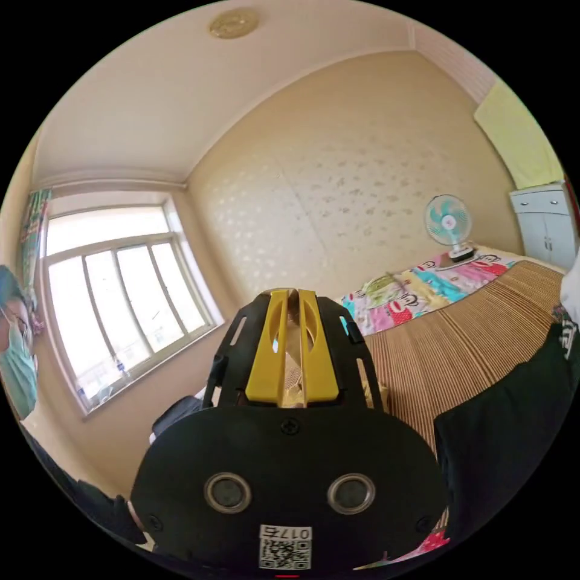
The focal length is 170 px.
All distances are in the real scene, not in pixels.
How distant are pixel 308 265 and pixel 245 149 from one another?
1647mm

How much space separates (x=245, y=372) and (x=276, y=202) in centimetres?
190.2

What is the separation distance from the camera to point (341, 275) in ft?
5.32

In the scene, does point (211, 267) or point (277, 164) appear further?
point (211, 267)

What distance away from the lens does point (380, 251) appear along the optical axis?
54.67 inches

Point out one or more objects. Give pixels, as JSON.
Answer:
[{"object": "window", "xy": [115, 302]}]

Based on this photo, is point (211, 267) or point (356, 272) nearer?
point (356, 272)

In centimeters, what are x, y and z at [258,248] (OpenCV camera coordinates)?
(-35.2, -56.5, 191.8)

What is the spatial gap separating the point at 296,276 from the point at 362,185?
113.7 centimetres

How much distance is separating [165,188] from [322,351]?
10.302 ft

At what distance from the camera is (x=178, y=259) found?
206.8cm

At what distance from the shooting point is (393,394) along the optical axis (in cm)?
43.2

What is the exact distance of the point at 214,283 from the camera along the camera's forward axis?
2161 mm

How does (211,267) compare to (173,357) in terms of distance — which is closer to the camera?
(173,357)

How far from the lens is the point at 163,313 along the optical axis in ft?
5.44

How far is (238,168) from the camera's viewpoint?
1687 mm

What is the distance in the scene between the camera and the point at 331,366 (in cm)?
7.0

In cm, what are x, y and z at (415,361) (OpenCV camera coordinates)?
(46.5, 23.6, 49.2)
